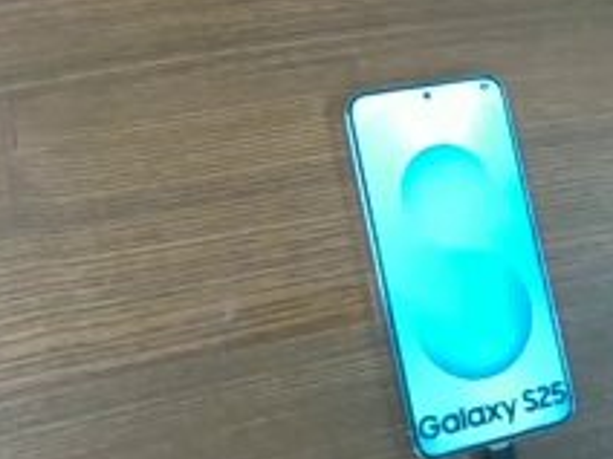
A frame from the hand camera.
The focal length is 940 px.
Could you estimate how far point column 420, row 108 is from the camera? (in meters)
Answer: Estimated at 0.379 meters.
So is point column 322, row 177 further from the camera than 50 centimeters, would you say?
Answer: no
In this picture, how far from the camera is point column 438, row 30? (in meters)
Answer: Point column 438, row 30 sits about 0.395 meters away.
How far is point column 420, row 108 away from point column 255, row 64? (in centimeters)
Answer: Approximately 6.9 centimeters.
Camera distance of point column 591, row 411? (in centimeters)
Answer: Estimated at 38.9 centimeters.
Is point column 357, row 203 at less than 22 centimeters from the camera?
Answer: no
